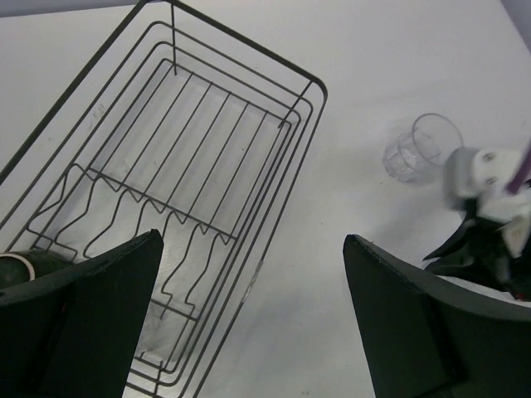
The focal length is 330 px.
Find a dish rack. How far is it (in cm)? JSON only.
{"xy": [181, 132], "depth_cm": 45.9}
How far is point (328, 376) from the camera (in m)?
0.424
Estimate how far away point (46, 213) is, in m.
0.397
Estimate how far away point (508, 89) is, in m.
0.638
